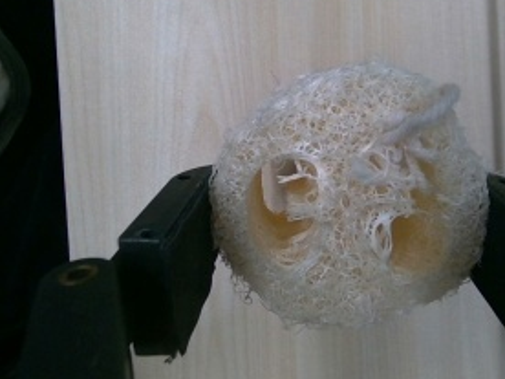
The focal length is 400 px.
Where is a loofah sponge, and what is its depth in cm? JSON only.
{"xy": [350, 196], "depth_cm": 7.2}
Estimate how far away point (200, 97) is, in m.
0.192
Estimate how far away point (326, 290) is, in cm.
7.5
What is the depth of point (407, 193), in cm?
7.2
